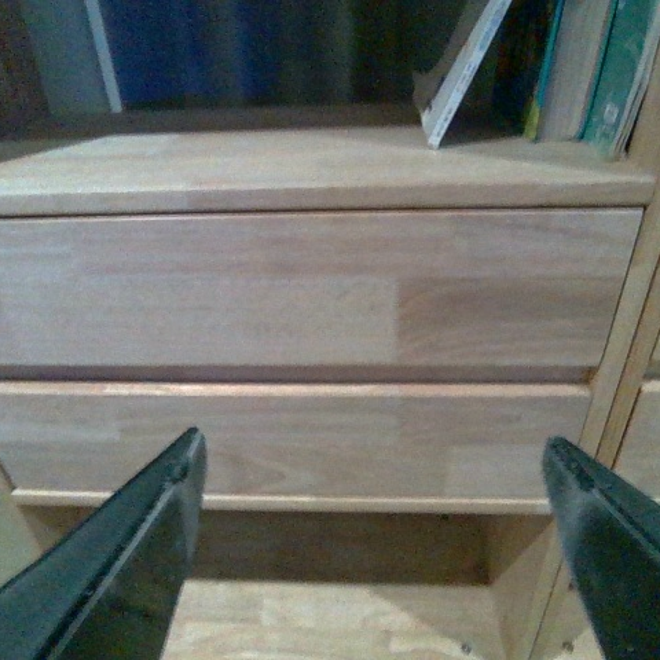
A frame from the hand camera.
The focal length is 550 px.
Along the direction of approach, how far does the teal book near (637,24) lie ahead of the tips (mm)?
The remaining forward travel before the fingers are even with the teal book near (637,24) is 344 mm.
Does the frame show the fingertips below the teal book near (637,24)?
Yes.
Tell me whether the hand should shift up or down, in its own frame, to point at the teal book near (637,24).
To aim directly at the teal book near (637,24), the end effector must shift, in its own frame, up.
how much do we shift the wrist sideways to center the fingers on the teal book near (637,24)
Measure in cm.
The TCP must translate sideways to align with the teal book near (637,24), by 20.2 cm right.
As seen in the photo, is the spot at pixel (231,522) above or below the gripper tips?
In the photo, the spot at pixel (231,522) is below the gripper tips.
